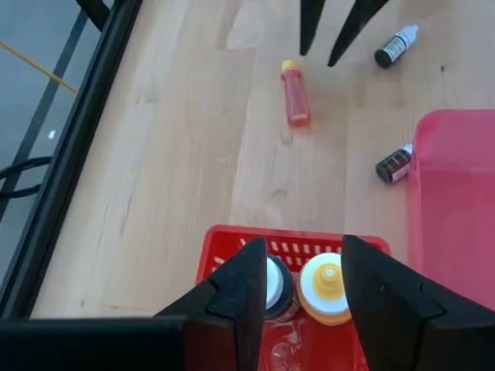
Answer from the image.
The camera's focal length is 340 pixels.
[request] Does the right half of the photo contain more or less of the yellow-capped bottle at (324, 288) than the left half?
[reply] More
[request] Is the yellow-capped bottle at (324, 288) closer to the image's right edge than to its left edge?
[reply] Yes
